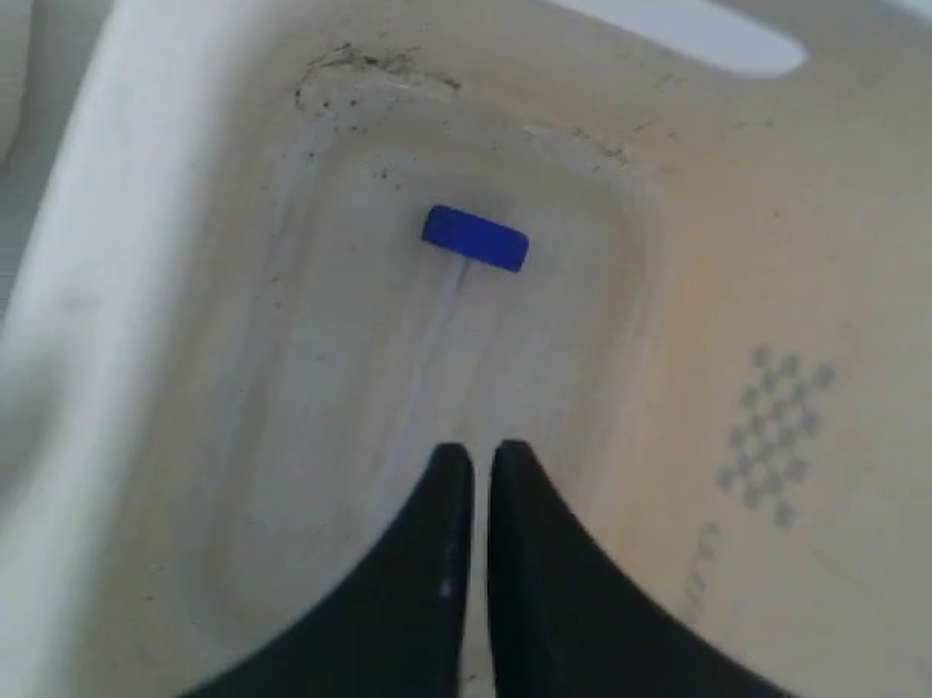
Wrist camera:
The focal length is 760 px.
Prompt: State the gripper-frame displacement from the fingertips to the dark-blue cap at [475, 239]. (Unit: centimetres) Roughly is fine. Tell me briefly.
Response: Estimate: 0 cm left, 0 cm up and 14 cm forward.

